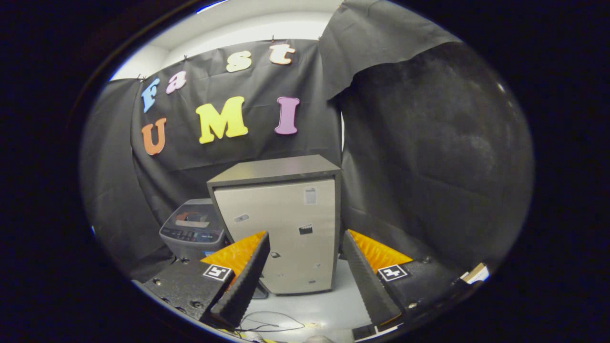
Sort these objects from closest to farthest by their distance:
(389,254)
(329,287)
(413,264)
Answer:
(413,264) → (389,254) → (329,287)

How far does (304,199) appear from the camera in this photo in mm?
427

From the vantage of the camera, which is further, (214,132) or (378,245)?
(214,132)

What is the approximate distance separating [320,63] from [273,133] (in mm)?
542

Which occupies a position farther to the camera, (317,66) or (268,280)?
(317,66)

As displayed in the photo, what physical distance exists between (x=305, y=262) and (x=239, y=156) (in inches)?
25.52

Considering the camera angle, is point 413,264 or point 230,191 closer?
point 413,264

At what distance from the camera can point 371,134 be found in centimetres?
59.5

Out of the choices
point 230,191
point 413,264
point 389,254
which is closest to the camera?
point 413,264

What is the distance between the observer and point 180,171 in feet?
2.19

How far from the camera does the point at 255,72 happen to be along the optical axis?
622 millimetres

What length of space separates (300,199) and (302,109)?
0.56m

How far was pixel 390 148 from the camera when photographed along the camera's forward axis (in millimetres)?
524

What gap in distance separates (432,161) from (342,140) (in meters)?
0.47

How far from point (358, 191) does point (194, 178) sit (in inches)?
36.02

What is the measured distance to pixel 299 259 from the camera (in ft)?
1.54

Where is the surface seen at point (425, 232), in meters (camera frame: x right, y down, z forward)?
(0.448, 0.261, 0.420)

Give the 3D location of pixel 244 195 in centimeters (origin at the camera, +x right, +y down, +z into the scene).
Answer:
(-18.0, 6.9, 39.8)

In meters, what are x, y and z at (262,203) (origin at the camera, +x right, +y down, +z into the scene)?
(-0.132, 0.097, 0.410)

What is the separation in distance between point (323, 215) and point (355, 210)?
39.7cm

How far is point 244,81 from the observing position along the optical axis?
627mm

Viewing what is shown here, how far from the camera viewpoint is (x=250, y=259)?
8.8 centimetres

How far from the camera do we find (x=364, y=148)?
652mm
